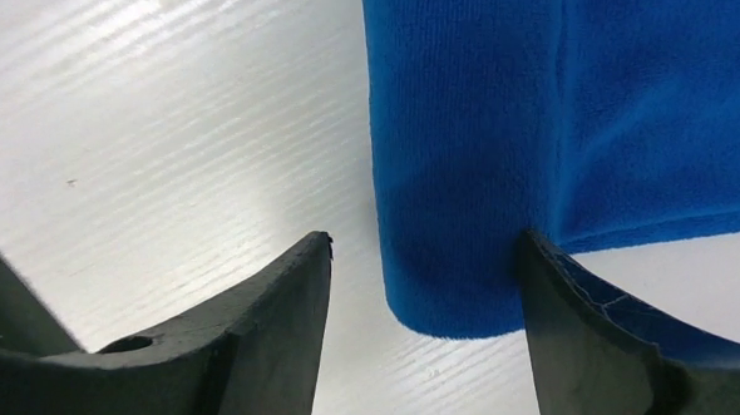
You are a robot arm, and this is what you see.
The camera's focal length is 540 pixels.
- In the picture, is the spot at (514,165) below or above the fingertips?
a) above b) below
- a) above
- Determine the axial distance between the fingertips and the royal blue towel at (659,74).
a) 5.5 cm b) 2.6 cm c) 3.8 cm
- a) 5.5 cm
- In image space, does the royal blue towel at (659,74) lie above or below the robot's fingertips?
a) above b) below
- a) above
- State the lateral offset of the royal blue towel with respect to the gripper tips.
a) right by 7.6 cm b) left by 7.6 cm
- a) right by 7.6 cm
